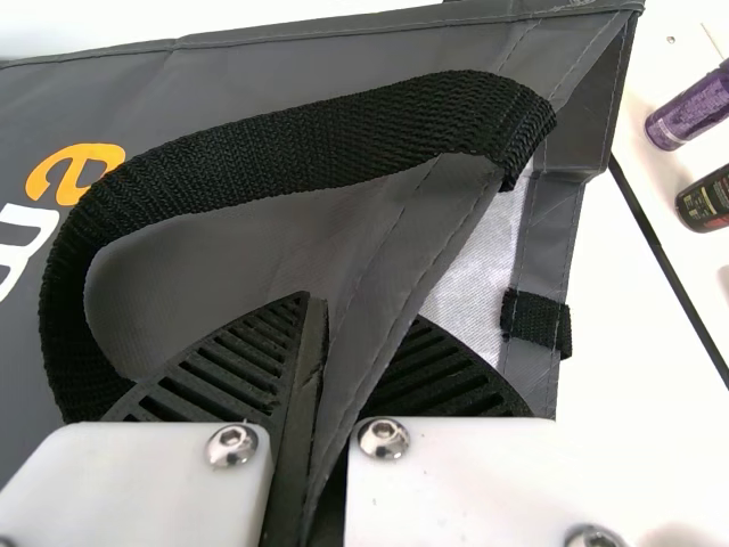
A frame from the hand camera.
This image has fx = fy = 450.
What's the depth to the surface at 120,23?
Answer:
33 cm
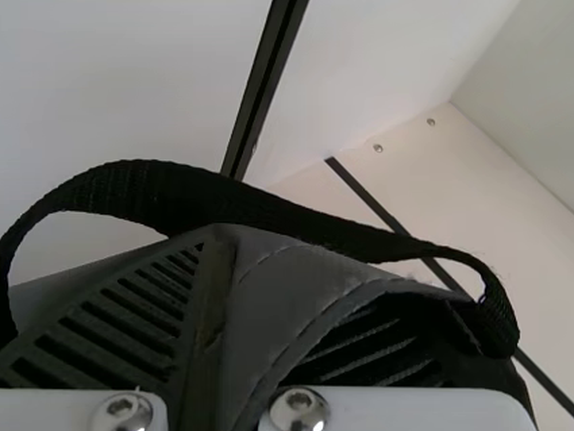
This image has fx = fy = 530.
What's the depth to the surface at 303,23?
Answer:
44 cm
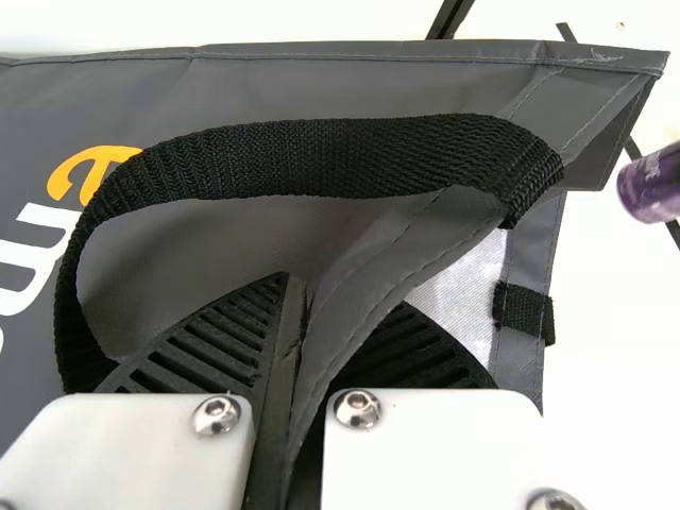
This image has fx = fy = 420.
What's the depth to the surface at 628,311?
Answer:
43 cm
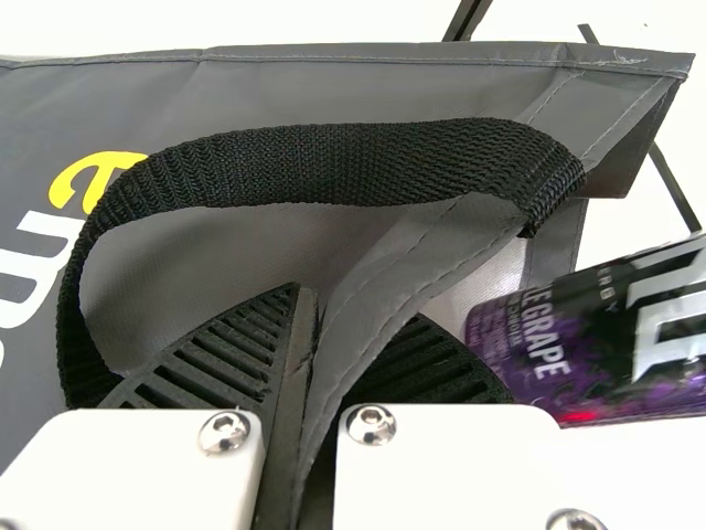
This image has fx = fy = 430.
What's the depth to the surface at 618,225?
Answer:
45 cm
